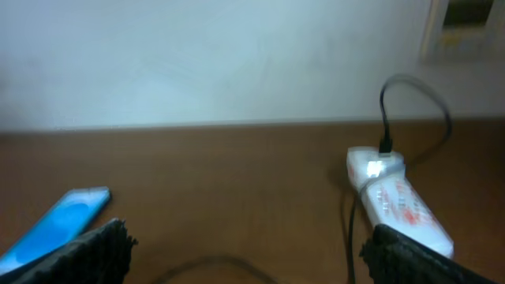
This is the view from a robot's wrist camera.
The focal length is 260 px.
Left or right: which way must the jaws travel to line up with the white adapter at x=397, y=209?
right

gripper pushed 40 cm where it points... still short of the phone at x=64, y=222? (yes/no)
no

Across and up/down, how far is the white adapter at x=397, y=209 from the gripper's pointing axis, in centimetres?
17.7 cm to the right / 13.3 cm down

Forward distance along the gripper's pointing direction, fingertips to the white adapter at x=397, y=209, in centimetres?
around 17.7 cm

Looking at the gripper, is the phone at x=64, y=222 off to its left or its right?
left

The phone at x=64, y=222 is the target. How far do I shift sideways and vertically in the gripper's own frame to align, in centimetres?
25.8 cm to the left / 17.5 cm down

